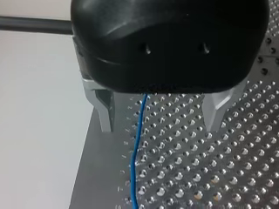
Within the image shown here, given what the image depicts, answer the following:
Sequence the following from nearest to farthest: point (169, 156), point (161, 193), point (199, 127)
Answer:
point (161, 193) → point (169, 156) → point (199, 127)

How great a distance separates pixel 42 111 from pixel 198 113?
213mm

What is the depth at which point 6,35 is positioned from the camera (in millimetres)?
516

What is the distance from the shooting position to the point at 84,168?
0.296m

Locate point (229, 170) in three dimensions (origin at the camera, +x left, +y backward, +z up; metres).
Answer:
(-0.102, -0.300, -0.075)

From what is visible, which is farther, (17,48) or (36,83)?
(17,48)

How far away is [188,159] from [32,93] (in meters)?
0.242

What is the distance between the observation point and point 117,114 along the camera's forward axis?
0.353m

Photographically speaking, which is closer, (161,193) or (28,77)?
(161,193)

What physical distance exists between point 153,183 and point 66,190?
9.4 centimetres

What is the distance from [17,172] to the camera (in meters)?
0.296

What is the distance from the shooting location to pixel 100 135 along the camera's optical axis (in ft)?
1.079

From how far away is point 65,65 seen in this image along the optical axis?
1.468 ft

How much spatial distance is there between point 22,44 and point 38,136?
0.237 m

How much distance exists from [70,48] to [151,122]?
0.790 feet

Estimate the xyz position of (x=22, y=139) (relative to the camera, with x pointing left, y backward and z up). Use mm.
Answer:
(145, -329, -44)

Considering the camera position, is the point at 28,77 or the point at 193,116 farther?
the point at 28,77

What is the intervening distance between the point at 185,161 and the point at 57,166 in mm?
148

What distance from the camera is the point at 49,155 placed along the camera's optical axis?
0.313 meters

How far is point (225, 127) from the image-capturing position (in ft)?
1.124

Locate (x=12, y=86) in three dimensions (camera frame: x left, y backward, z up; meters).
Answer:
(0.189, -0.398, 0.026)

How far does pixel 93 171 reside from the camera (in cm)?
29.4

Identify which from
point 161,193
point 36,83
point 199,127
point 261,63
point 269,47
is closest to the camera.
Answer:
point 161,193
